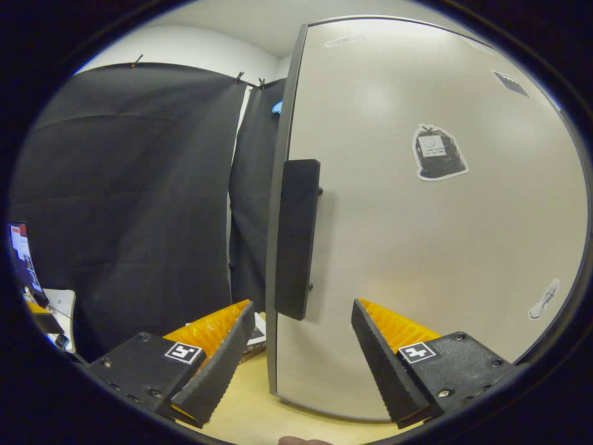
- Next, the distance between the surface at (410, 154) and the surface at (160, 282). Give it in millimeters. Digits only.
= 929
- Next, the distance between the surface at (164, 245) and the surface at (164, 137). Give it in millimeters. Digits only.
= 602
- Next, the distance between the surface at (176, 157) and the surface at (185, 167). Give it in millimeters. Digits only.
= 94
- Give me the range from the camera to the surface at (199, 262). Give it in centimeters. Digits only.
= 71.4
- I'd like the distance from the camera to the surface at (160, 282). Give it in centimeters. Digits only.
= 66.8
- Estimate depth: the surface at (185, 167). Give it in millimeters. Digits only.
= 723
